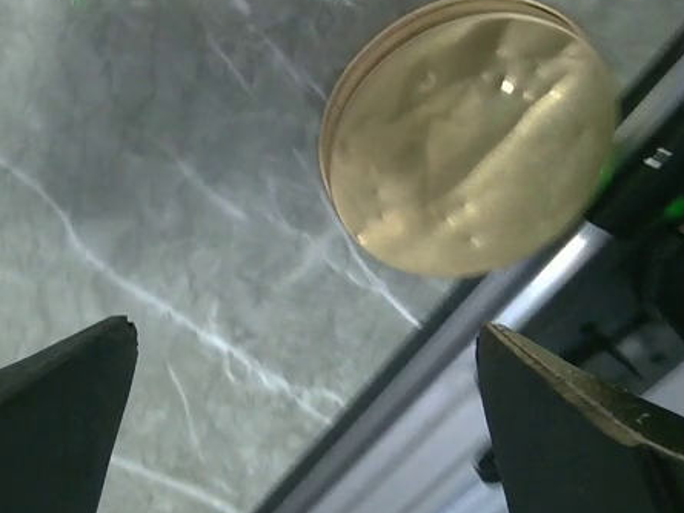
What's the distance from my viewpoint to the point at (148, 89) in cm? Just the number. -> 15.7
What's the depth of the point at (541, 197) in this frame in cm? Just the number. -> 17.9
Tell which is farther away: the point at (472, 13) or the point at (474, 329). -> point at (474, 329)
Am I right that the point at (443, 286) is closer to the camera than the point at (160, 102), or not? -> no
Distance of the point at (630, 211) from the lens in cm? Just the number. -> 19.9
